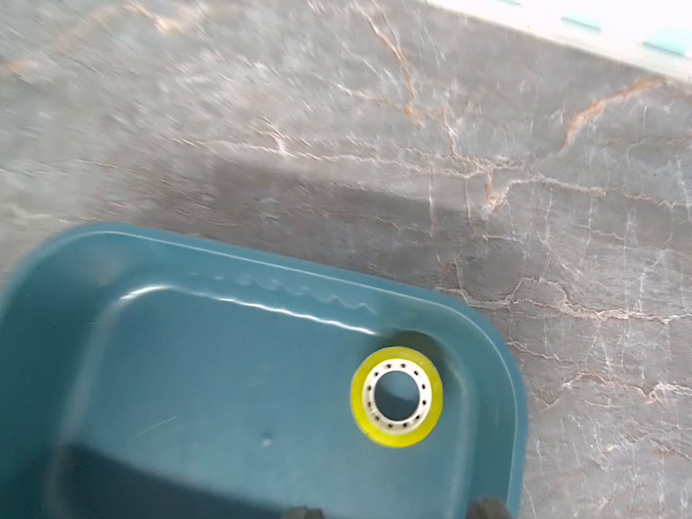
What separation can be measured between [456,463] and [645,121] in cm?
23.2

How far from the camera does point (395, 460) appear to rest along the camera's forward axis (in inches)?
10.39

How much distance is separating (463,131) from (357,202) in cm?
8.1

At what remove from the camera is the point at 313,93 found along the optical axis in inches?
12.80

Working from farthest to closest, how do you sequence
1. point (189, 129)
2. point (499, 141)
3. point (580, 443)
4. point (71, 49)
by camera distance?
1. point (71, 49)
2. point (189, 129)
3. point (499, 141)
4. point (580, 443)

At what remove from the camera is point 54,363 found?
0.917ft

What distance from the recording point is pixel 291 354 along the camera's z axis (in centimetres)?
28.3

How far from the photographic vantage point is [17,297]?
251 millimetres

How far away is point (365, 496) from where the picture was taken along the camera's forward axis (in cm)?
26.2

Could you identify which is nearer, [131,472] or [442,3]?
[131,472]

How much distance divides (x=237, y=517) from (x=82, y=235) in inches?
6.11

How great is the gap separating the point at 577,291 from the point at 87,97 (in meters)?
0.33

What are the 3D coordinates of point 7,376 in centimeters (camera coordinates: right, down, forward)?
(-16.3, 5.4, 25.6)

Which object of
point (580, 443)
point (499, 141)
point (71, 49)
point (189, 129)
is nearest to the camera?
point (580, 443)

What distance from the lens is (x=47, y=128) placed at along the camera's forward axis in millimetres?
337

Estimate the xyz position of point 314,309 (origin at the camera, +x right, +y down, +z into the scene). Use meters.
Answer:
(-0.017, 0.026, 0.282)

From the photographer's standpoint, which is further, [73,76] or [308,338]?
[73,76]

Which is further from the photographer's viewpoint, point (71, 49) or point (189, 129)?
point (71, 49)

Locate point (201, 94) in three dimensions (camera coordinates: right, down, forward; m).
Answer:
(-0.092, -0.100, 0.332)

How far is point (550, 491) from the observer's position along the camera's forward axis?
0.838ft

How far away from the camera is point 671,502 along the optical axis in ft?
0.81

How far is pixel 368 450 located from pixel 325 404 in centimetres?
3.3

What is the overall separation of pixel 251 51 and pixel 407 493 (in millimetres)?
275
